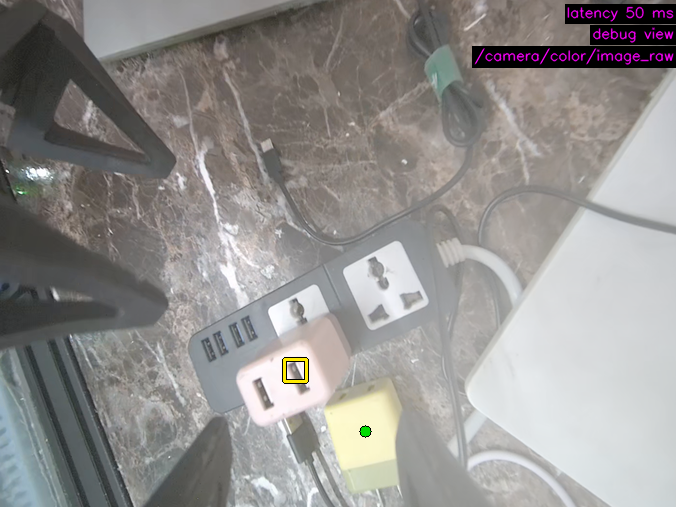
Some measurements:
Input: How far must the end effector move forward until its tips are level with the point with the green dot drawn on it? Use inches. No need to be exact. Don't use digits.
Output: Two inches
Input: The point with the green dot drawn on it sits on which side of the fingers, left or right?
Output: Right
